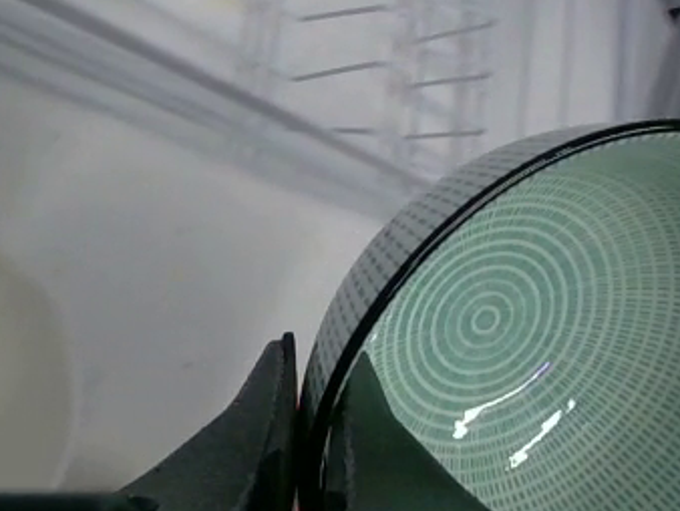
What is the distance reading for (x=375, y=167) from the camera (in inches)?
18.53

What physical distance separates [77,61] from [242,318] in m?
0.14

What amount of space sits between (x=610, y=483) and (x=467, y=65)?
0.41 m

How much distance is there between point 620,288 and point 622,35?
61.7 cm

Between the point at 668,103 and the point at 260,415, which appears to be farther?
the point at 668,103

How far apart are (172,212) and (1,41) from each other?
0.10 m

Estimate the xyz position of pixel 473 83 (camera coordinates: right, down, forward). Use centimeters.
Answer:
(9.3, -11.9, 54.7)

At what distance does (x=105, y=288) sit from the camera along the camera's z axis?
34.6 centimetres

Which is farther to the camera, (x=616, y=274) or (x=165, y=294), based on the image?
(x=165, y=294)

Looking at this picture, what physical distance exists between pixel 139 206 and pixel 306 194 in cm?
10.2

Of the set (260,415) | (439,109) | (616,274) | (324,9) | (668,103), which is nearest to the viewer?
(260,415)

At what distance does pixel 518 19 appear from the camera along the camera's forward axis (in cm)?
59.5

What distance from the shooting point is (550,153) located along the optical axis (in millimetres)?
111

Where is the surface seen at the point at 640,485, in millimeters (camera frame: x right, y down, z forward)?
(66, 51, 171)

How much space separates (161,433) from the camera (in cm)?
35.9

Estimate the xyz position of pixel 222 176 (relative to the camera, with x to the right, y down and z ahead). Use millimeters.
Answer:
(-58, -39, 394)

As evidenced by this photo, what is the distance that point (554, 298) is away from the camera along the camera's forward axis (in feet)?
0.56

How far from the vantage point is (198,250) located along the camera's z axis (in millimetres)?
381

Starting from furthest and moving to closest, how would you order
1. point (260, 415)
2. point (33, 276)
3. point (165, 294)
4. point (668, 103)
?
point (668, 103) → point (165, 294) → point (33, 276) → point (260, 415)

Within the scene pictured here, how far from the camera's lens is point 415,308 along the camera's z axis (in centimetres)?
15.7

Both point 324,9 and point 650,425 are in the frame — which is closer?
point 650,425

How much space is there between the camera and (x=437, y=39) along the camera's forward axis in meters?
0.52
